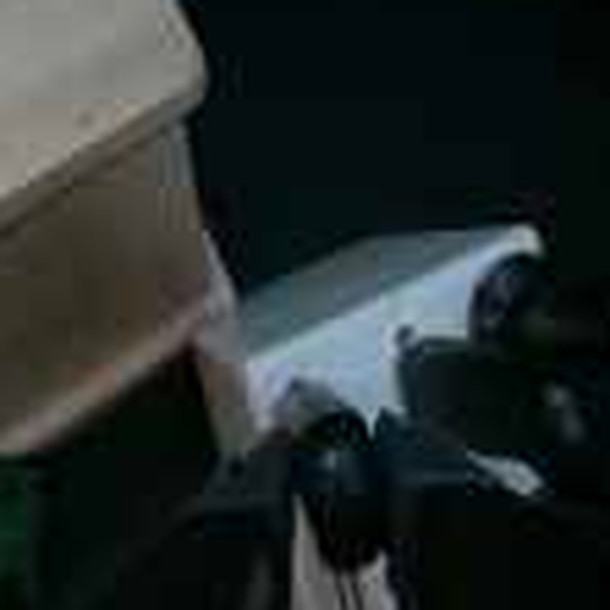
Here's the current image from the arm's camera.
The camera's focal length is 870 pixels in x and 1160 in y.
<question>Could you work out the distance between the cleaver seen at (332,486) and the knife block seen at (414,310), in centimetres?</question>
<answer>~6.4 cm</answer>
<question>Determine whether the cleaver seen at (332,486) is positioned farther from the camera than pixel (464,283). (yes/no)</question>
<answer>No</answer>
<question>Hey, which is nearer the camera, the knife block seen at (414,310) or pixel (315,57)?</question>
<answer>The knife block seen at (414,310) sits closer.</answer>
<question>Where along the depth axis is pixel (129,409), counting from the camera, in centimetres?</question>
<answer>Roughly 32.6 cm.</answer>
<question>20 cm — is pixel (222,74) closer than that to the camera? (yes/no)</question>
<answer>No</answer>
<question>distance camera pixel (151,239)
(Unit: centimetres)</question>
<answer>Somewhere near 28.6 cm.</answer>
